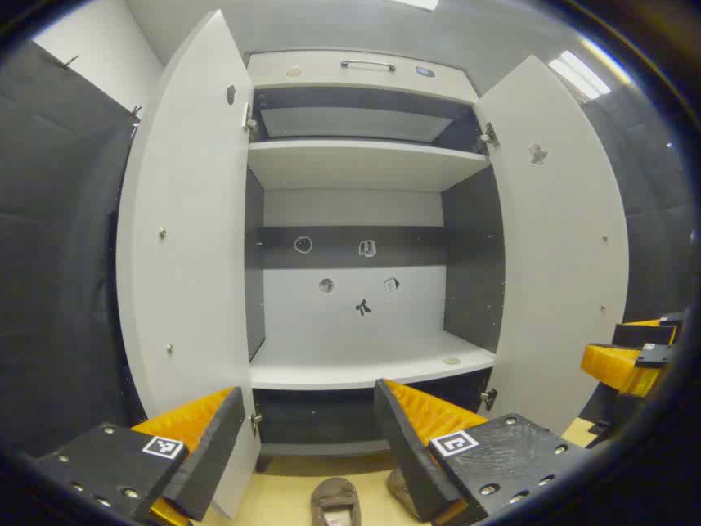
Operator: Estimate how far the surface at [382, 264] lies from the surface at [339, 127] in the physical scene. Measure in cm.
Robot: 45 centimeters
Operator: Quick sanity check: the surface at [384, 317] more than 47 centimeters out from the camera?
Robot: yep
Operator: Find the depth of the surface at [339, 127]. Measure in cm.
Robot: Around 65 centimeters.
